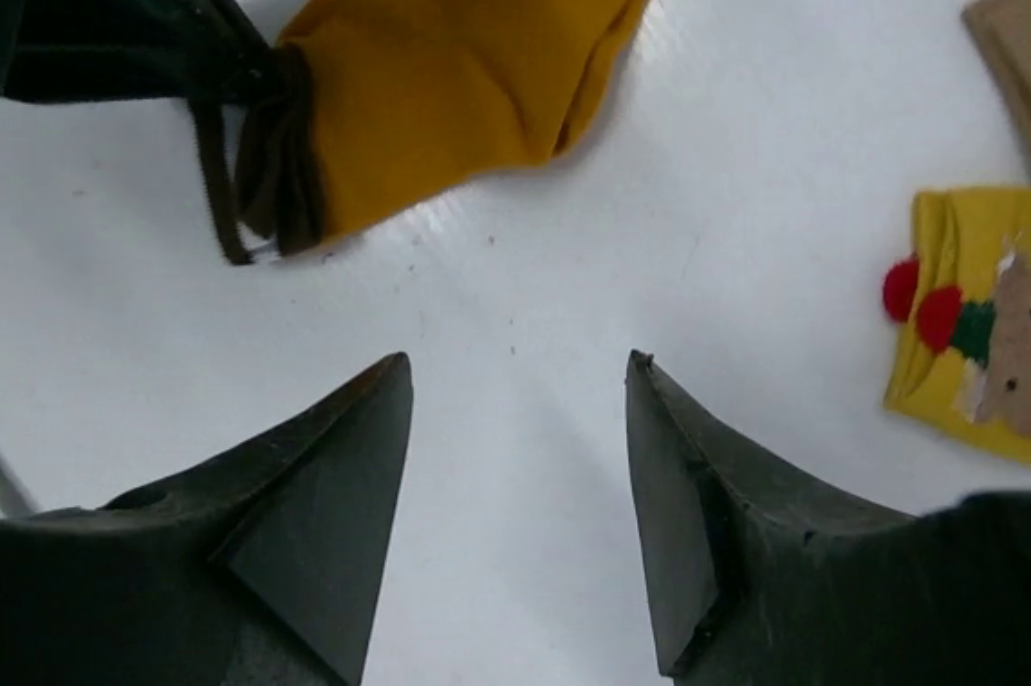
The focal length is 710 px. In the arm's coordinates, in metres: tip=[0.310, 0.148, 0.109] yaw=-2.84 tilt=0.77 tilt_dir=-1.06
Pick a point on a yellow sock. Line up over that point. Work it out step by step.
Yellow sock: at (1004, 334)
Where the gripper would land: (587, 303)
Gap right in the picture ≈ 0.126 m
Gap up in the picture ≈ -0.003 m
Picture right, in the arm's axes = (cos(yaw), sin(yaw)) = (cos(-2.84), sin(-2.84)) = (-0.955, -0.297)
Picture up, in the arm's axes = (-sin(yaw), cos(yaw)) = (0.297, -0.955)
Move = gap right × picture right + gap up × picture up = 0.126 × (-0.955, -0.297) + (-0.003) × (0.297, -0.955) = (-0.121, -0.035) m
Target = tip + move = (0.310, 0.148) + (-0.121, -0.035) = (0.189, 0.113) m
Length of the move = √((-0.121)² + (-0.035)²) = 0.126 m
Already lined up (within 0.02 m)? 0.126 ≥ 0.02, so no
